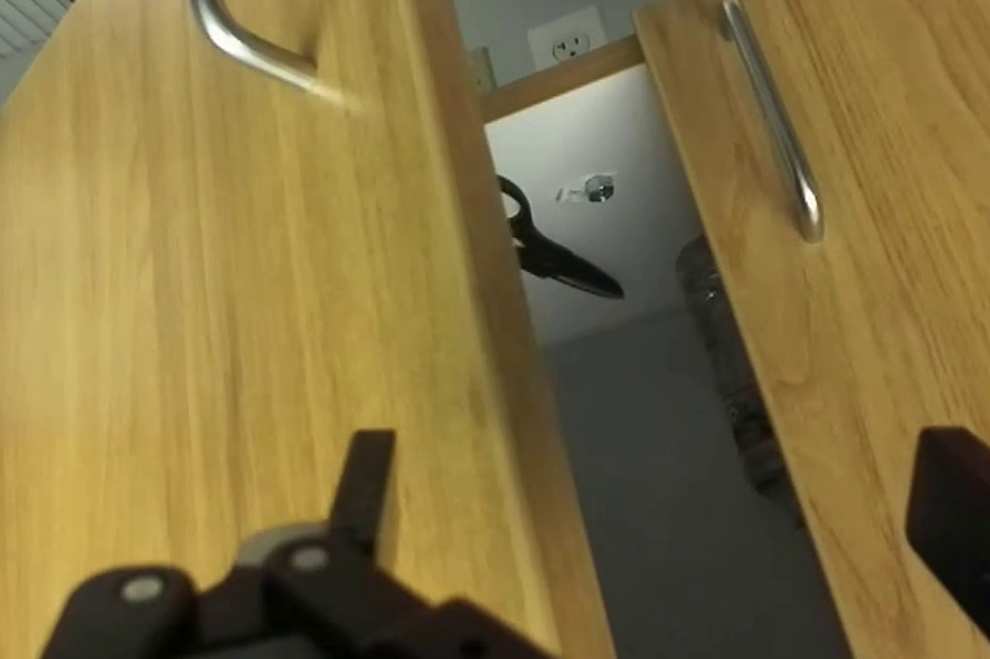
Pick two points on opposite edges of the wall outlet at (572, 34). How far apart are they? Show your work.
True size: about 6.7 cm
Edges: (531, 51), (601, 23)
Apparent size = sqrt((601 - 531)^2 + (51 - 23)^2) = 75 px
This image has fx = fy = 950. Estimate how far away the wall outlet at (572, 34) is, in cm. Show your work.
Distance from the camera = focal length * true size / apparent size = 950 * 6.7 / 75 = 84.9 cm
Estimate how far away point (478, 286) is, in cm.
18.9
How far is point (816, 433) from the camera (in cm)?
34.1
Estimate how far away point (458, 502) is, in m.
0.18
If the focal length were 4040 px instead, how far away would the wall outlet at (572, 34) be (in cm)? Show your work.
Distance from the camera = focal length * true size / apparent size = 4040 * 6.7 / 75 = 360.9 cm
